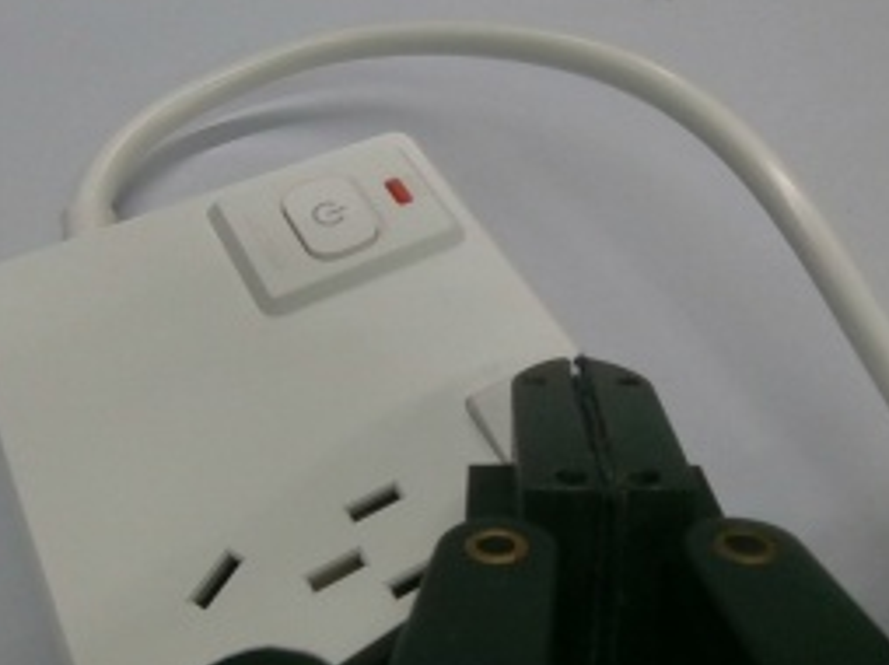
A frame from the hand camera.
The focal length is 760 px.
1. With a gradient filter shading the upper part of the frame, which of the white power button at (330, 215) or the white power strip at (236, 355) receives heavier shading?
The white power button.
2. Panning which way, left or right, would be a mistake if you want the white power strip at (236, 355) centred in the shot?
Right.
